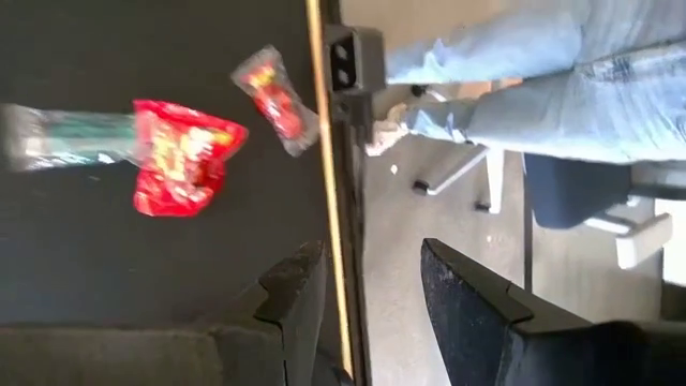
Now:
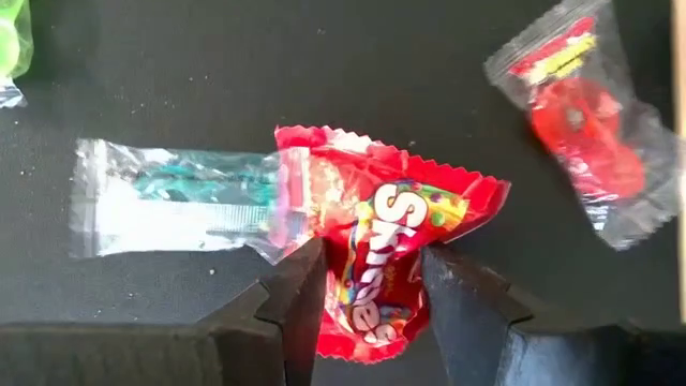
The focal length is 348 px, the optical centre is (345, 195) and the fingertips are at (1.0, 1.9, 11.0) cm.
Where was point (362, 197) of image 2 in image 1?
[182, 134]
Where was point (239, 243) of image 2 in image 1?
[119, 158]
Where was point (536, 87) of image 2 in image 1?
[254, 88]
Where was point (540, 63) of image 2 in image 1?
[254, 78]
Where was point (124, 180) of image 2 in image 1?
[40, 128]
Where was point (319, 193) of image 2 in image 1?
[160, 132]
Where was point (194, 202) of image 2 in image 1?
[88, 138]
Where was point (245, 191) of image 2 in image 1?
[118, 132]
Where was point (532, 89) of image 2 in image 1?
[252, 88]
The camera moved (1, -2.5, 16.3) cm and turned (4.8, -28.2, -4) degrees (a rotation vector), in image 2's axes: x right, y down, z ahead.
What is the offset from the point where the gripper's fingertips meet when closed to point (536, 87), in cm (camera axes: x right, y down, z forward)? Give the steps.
In image 1: (254, 88)
Lens distortion: small
Corrected for the turn = (254, 88) rotated by (-4.8, 28.2, 4) degrees = (435, 120)
Shift in x = 435 - 536 = -101 px
Pixels from centre = 435 - 345 = 90 px
Depth = (focal length · move right - pixels from centre · move ahead) / shift = (348 · 1 - 90 · 16.3) / (-101) = (348 - 1467) / (-101) = -1119 / (-101) = 11.1 cm
Right of the camera = (x - centre x) · depth / focal length = (536 - 345) · 11.1 / 348 = 6.1 cm
Down from the camera = (y - centre y) · depth / focal length = (87 - 195) · 11.1 / 348 = -3.4 cm
Offset = (right, down, depth) - fingertips = (6.1, -3.4, 11.1) - (1.0, 1.9, 11.0) = (5.1, -5.3, 0.1) cm
Between the fingers? no
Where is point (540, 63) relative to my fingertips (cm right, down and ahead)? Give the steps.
In image 1: (254, 78)
Lens distortion: small
Corrected for the turn = (254, 78) rotated by (-4.8, 28.2, 4) degrees = (436, 110)
Shift in x = 436 - 540 = -104 px
Pixels from centre = 436 - 345 = 91 px
Depth = (focal length · move right - pixels from centre · move ahead) / shift = (348 · 1 - 91 · 16.3) / (-104) = (348 - 1483.3) / (-104) = -1135.3 / (-104) = 10.9 cm
Right of the camera = (x - centre x) · depth / focal length = (540 - 345) · 10.9 / 348 = 6.1 cm
Down from the camera = (y - centre y) · depth / focal length = (63 - 195) · 10.9 / 348 = -4.1 cm
Offset = (right, down, depth) - fingertips = (6.1, -4.1, 10.9) - (1.0, 1.9, 11.0) = (5.1, -6.0, -0.1) cm
Between the fingers? no
